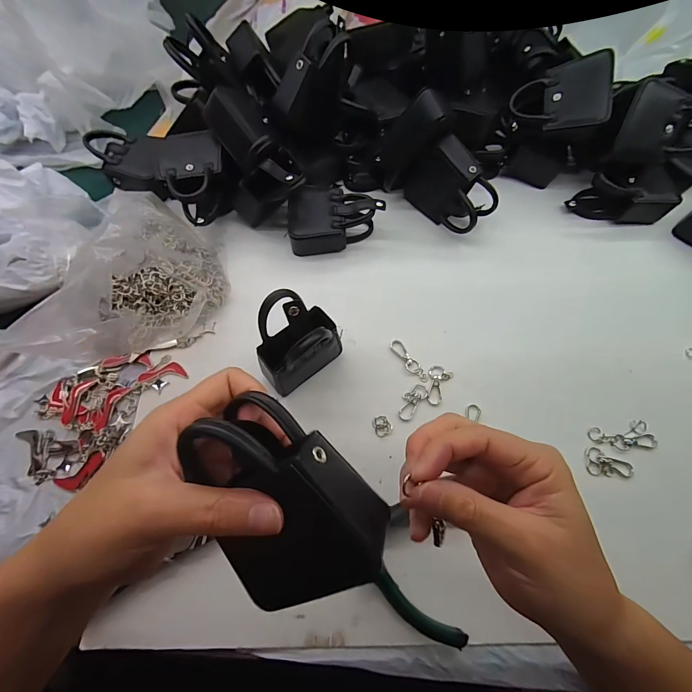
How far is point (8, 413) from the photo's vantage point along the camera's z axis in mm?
308

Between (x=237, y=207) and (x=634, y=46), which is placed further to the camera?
(x=634, y=46)

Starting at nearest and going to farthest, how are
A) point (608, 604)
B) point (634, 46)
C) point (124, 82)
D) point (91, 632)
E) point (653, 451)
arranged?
1. point (608, 604)
2. point (91, 632)
3. point (653, 451)
4. point (124, 82)
5. point (634, 46)

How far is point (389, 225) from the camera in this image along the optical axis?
1.341 feet

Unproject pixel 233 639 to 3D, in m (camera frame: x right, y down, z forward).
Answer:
(-0.085, 0.223, 0.250)

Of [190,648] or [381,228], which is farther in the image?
[381,228]

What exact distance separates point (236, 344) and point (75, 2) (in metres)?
0.467

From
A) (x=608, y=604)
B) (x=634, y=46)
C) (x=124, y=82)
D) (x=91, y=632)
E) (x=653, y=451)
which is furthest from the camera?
(x=634, y=46)

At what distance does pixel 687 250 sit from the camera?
393 millimetres

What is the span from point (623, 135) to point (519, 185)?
0.106m

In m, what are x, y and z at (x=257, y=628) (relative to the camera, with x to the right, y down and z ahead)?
(-0.068, 0.217, 0.253)

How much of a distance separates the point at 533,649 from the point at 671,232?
1.550 feet

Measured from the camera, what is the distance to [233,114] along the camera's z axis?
33.4 cm

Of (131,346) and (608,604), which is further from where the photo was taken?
(131,346)

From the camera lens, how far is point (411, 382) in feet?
1.080

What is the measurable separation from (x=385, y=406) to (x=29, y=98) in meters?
0.581

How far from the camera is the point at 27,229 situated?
0.337 m

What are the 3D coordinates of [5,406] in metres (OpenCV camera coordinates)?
(-0.319, 0.057, 0.309)

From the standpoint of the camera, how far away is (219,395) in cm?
18.2

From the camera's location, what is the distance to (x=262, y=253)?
38.4 cm

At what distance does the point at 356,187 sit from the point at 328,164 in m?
0.047

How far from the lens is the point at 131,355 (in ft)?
1.088

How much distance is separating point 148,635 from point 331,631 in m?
0.139
